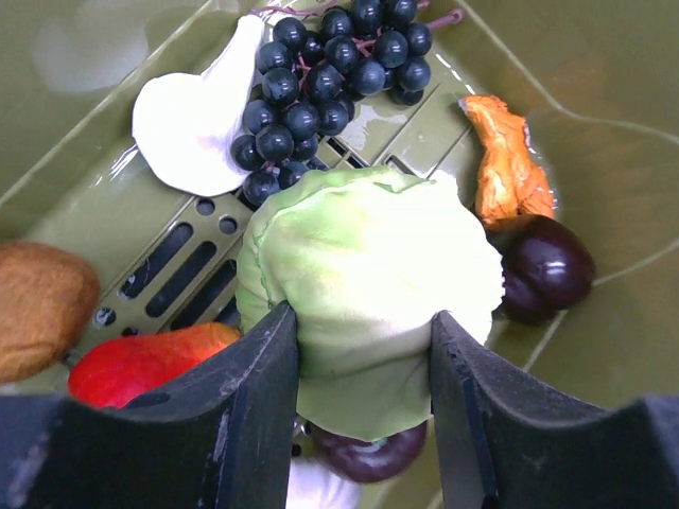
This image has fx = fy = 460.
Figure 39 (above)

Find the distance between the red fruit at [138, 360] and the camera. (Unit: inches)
8.0 inches

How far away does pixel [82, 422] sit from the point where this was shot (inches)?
1.7 inches

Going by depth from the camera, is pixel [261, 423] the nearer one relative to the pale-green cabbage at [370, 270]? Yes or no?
Yes

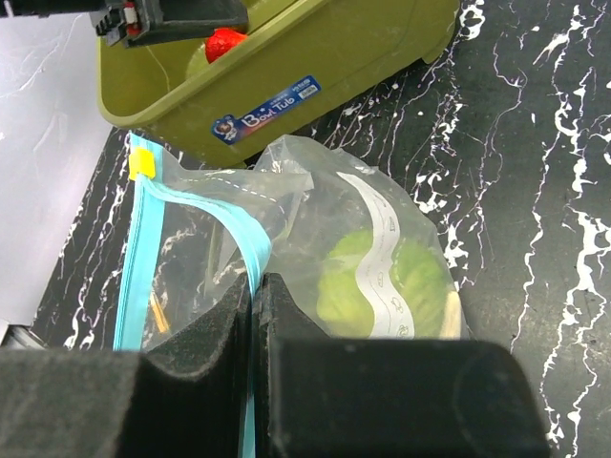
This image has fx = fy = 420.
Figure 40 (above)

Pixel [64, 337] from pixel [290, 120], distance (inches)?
18.5 inches

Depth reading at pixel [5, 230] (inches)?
24.6 inches

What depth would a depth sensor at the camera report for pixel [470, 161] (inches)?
15.5 inches

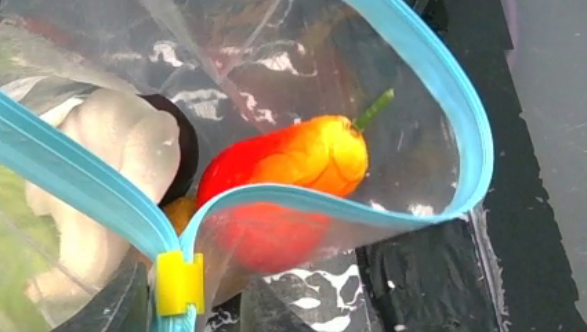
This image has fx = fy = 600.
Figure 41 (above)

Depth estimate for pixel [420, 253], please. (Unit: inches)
15.0 inches

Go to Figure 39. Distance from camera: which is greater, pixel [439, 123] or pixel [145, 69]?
Pixel [439, 123]

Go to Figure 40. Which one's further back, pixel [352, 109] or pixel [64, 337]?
Pixel [64, 337]

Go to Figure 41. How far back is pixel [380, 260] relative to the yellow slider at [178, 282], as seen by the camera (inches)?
9.6 inches

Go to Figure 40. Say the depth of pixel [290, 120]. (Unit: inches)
17.8 inches

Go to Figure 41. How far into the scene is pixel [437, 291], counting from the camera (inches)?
14.7 inches

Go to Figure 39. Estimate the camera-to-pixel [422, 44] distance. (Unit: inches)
9.8 inches

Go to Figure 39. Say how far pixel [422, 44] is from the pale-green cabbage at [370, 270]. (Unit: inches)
6.8 inches

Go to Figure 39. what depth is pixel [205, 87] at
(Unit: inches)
9.1 inches

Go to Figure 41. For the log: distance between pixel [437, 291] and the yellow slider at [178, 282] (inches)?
10.7 inches

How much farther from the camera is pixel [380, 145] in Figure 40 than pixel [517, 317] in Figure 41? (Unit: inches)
2.8 inches

